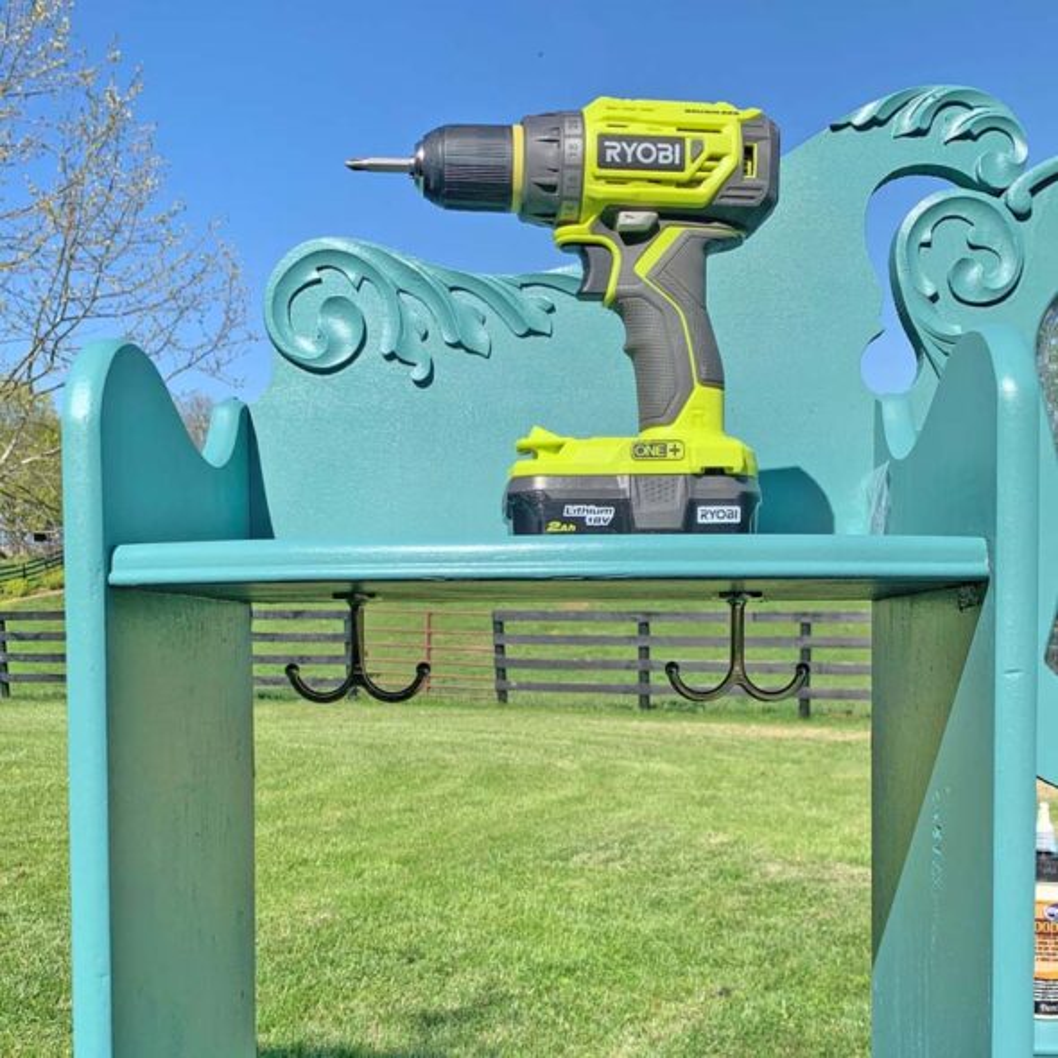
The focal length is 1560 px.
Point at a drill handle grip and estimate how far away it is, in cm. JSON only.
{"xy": [669, 321], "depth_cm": 75.5}
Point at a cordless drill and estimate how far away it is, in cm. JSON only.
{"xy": [637, 273], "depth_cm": 75.1}
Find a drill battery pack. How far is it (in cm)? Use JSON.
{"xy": [632, 502], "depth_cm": 71.0}
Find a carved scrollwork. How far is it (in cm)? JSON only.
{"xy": [398, 307], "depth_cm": 85.1}
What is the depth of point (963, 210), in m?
0.816
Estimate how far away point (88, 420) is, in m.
0.636
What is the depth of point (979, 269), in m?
0.816
